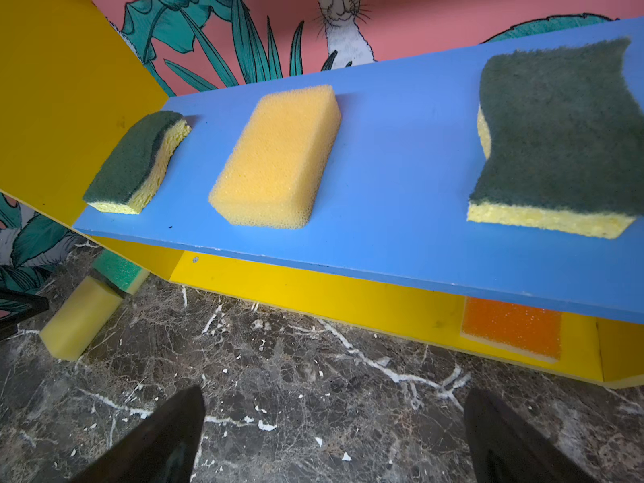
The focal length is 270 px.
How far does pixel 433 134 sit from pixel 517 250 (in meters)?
0.095

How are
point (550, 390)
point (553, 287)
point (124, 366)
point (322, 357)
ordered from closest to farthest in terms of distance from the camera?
1. point (553, 287)
2. point (550, 390)
3. point (322, 357)
4. point (124, 366)

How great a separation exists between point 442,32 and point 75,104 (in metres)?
0.458

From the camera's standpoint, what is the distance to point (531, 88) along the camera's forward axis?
0.492 ft

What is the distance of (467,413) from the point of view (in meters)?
0.090

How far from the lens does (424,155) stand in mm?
183

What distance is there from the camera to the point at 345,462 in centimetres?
23.3

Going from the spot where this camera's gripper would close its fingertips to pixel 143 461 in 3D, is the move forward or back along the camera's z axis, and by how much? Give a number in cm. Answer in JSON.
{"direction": "back", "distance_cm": 2.8}

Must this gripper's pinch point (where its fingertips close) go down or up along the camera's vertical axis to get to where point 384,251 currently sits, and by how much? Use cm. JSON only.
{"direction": "up", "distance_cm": 4.7}

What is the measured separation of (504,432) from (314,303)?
0.245m

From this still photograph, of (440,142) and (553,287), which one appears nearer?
(553,287)

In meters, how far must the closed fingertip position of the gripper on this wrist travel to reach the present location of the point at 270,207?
0.116

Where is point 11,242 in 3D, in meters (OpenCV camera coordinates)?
(-0.589, 0.002, 0.537)

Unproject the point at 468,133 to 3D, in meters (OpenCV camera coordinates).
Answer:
(0.098, -0.067, 0.179)

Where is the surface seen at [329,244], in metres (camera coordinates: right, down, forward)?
(0.005, 0.002, 0.174)

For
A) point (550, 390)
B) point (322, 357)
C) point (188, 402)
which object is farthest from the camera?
point (322, 357)

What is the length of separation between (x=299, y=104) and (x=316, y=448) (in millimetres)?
283

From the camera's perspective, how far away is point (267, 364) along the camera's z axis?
30.3 centimetres

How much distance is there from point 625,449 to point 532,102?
0.235 m

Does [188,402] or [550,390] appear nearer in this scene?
[188,402]

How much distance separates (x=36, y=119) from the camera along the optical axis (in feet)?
0.897

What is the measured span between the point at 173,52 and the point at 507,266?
0.714 m

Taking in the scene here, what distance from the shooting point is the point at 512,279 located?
127 mm

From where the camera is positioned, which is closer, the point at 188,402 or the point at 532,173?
the point at 188,402

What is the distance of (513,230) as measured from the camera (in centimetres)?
13.8

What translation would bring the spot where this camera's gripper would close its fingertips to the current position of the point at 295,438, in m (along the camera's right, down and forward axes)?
(-0.028, 0.125, 0.164)

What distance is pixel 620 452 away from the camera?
18.0 cm
